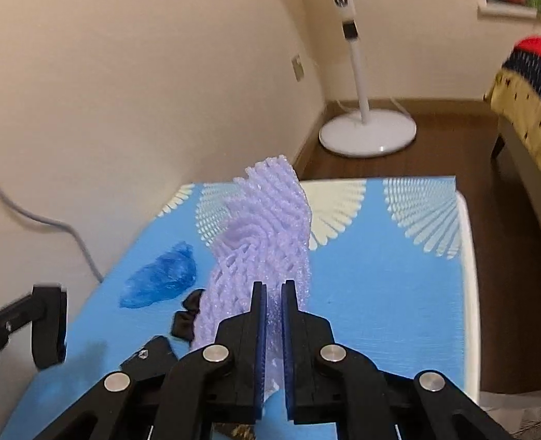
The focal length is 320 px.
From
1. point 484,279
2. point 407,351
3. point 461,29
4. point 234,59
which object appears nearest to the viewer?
point 407,351

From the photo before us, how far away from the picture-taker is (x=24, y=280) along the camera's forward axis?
0.991ft

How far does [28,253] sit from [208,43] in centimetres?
54.6

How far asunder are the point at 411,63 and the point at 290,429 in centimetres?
135.5

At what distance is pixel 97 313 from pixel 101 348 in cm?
5.8

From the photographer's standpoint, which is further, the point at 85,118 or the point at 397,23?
the point at 397,23

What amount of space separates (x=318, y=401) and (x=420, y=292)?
254 millimetres

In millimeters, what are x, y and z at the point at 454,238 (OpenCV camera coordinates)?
(203, 21, 310)

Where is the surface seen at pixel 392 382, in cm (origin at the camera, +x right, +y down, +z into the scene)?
(3.2, 4.3, 7.3)

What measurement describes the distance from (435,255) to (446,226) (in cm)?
4.5

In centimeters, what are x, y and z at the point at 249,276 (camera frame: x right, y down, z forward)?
(-1.0, 2.6, 14.6)

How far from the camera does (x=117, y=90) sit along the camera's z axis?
1.375 feet

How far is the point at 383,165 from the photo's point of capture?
1.04 metres

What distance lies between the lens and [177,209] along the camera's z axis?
0.51 metres

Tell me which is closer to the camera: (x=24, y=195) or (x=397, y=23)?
(x=24, y=195)

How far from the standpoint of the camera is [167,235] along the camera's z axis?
0.47 metres

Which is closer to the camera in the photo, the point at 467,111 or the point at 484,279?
the point at 484,279

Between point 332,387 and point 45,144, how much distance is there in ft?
1.36

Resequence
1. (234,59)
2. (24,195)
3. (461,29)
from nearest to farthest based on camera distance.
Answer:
1. (24,195)
2. (234,59)
3. (461,29)

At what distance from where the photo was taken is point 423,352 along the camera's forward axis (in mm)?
234

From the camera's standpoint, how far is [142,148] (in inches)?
18.93

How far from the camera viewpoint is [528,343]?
455mm

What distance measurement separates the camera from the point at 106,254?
0.43m
